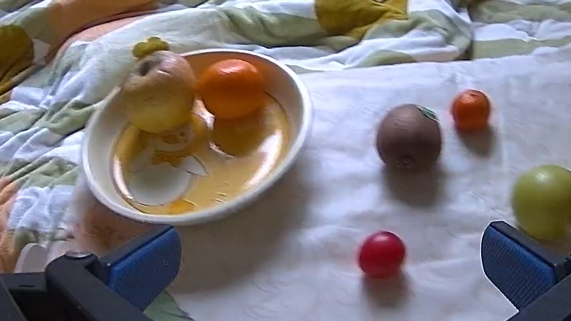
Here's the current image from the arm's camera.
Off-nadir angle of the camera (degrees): 41
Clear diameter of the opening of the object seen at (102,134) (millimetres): 177
